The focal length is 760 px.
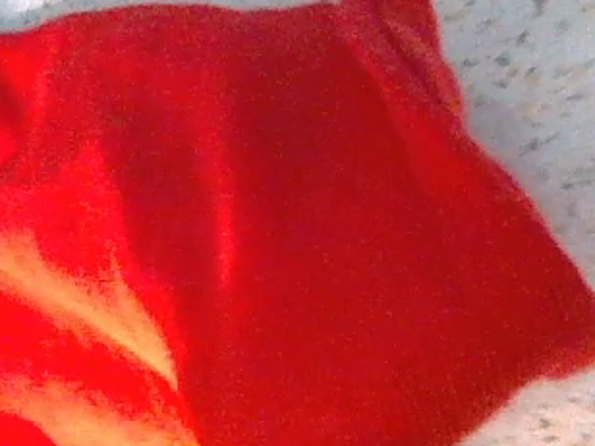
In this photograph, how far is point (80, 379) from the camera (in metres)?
0.184

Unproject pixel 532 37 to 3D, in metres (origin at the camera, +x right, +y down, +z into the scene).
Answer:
(0.056, -0.045, 0.184)

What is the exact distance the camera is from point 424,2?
7.21 inches

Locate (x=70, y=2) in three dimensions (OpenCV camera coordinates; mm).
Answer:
(-75, -72, 242)

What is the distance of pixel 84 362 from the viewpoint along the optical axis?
0.599 ft

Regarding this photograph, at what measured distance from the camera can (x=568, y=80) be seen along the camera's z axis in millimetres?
180

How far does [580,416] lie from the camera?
0.175 metres

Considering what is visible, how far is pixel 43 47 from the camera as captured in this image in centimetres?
21.4

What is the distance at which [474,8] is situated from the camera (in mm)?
190

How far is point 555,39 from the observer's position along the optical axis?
0.597 feet

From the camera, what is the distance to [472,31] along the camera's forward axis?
190 mm

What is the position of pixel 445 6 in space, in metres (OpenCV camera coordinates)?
(0.037, -0.055, 0.193)
